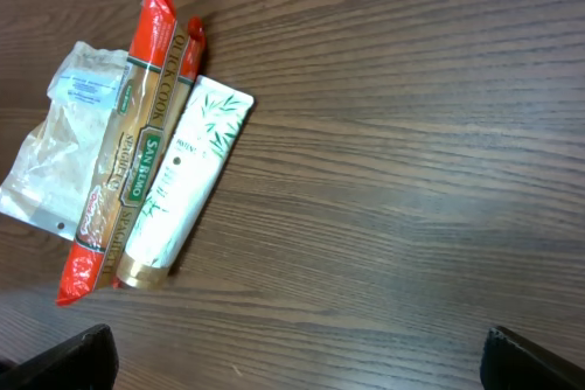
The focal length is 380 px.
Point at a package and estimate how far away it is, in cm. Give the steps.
Location: (41, 193)
Endpoints: (31, 223), (98, 50)
Span in the image = √((98 − 31)² + (223 − 50)²) = 186 px
Real span ≈ 21.3 cm
Distance = focal length × real span / span in the image = 380 × 21.3 / 186 = 43.5 cm
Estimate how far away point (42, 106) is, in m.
0.497
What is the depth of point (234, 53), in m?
0.367
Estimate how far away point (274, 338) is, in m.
0.353
